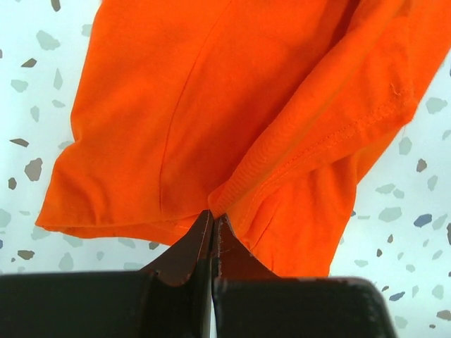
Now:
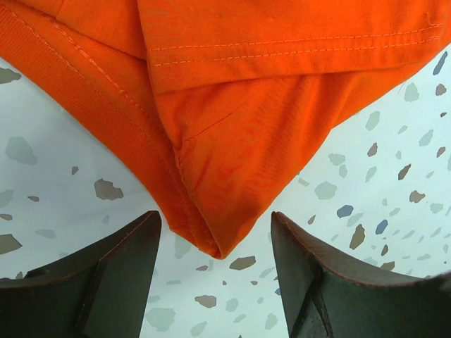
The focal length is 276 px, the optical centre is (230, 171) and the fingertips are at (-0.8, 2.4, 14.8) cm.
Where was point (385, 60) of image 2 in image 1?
[372, 135]
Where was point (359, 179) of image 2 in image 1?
[421, 192]
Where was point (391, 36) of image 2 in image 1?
[369, 116]
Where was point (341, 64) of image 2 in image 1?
[338, 154]
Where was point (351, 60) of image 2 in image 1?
[345, 148]
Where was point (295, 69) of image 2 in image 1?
[305, 170]
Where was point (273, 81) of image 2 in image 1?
[292, 182]
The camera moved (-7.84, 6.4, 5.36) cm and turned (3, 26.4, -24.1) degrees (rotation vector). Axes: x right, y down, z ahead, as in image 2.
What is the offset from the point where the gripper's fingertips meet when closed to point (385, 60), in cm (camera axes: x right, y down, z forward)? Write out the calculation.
Same point in image 1: (372, 135)
Lens distortion: small
With the camera's turn undone = (372, 135) rotated by (-3, -26.4, 24.1) degrees = (236, 182)
Parallax in x = 236 - 385 = -149 px
Pixels from centre = 236 - 230 = 6 px
Depth = (focal length × move right - pixels from centre × move ahead) / parallax = (276 × (-7.84) - 6 × 5.36) / (-149) = (-2163.84 - 32.16) / (-149) = -2196 / (-149) = 14.7 cm
Right of the camera ≈ 8.4 cm
Down from the camera ≈ -6.0 cm
From the fingertips = (right, down, depth) - fingertips = (8.4, -6.0, 14.7) - (-0.8, 2.4, 14.8) = (9.2, -8.4, -0.1) cm
Is that point where the fingertips would close? no
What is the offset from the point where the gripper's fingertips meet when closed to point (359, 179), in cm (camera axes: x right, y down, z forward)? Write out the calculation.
Same point in image 1: (421, 192)
Lens distortion: small
With the camera's turn undone = (421, 192) rotated by (-3, -26.4, 24.1) degrees = (251, 243)
Parallax in x = 251 - 359 = -108 px
Pixels from centre = 251 - 230 = 21 px
Depth = (focal length × move right - pixels from centre × move ahead) / parallax = (276 × (-7.84) - 21 × 5.36) / (-108) = (-2163.84 - 112.56) / (-108) = -2276.4 / (-108) = 21.1 cm
Right of the camera = (x - centre x) × depth / focal length = (359 - 230) × 21.1 / 276 = 9.9 cm
Down from the camera = (y - centre y) × depth / focal length = (179 - 171) × 21.1 / 276 = 0.6 cm
From the fingertips = (right, down, depth) - fingertips = (9.9, 0.6, 21.1) - (-0.8, 2.4, 14.8) = (10.7, -1.8, 6.3) cm
Is that point where the fingertips would close? no
